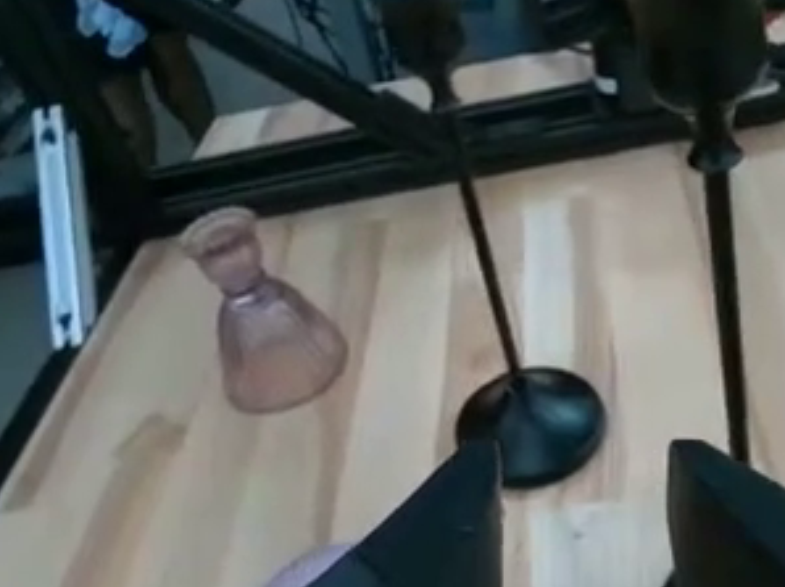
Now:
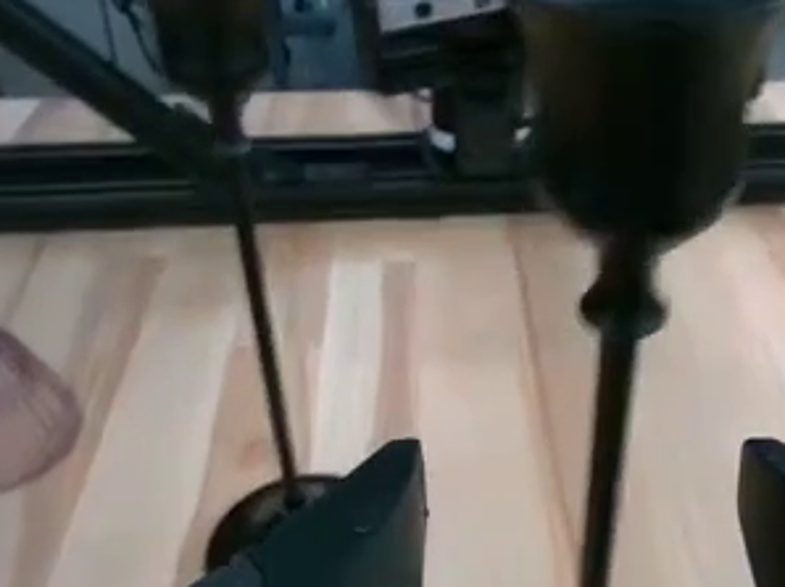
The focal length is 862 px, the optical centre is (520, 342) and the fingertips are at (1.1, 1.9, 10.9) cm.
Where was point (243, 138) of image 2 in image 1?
[457, 105]
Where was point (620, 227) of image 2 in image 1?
[700, 102]
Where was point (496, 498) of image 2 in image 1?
[680, 376]
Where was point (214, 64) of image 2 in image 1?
[427, 52]
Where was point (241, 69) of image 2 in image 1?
[446, 52]
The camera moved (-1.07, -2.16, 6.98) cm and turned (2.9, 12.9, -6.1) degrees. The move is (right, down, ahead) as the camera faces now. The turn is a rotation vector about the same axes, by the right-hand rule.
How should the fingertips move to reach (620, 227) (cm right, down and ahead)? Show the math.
Same point in image 1: (700, 102)
Lens distortion: small
With the camera's turn undone = (700, 102) rotated by (-2.9, -12.9, 6.1) degrees = (524, 163)
Disparity in x = 524 - 620 = -96 px
Pixels from centre = 524 - 520 = 4 px
Depth = (focal length * move right - pixels from centre * move ahead) / disparity = (862 * (-1.07) - 4 * 6.98) / (-96) = (-922.34 - 27.92) / (-96) = -950.26 / (-96) = 9.9 cm
Right of the camera = (x - centre x) * depth / focal length = (620 - 520) * 9.9 / 862 = 1.1 cm
Down from the camera = (y - centre y) * depth / focal length = (227 - 342) * 9.9 / 862 = -1.3 cm
Offset = (right, down, depth) - fingertips = (1.1, -1.3, 9.9) - (1.1, 1.9, 10.9) = (0.0, -3.2, -1.0) cm
Between the fingers? no
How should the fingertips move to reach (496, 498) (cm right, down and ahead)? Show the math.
Same point in image 1: (680, 376)
Lens distortion: small
With the camera's turn undone = (680, 376) rotated by (-2.9, -12.9, 6.1) degrees = (478, 425)
Disparity in y = 425 - 498 = -73 px
Pixels from centre = 425 - 342 = 83 px
Depth = (focal length * move down - pixels from centre * move ahead) / disparity = (862 * (-2.16) - 83 * 6.98) / (-73) = (-1861.92 - 579.34) / (-73) = -2441.26 / (-73) = 33.4 cm
Right of the camera = (x - centre x) * depth / focal length = (496 - 520) * 33.4 / 862 = -0.9 cm
Down from the camera = (y - centre y) * depth / focal length = (498 - 342) * 33.4 / 862 = 6.0 cm
Offset = (right, down, depth) - fingertips = (-0.9, 6.0, 33.4) - (1.1, 1.9, 10.9) = (-2.0, 4.1, 22.5) cm
Between the fingers? no
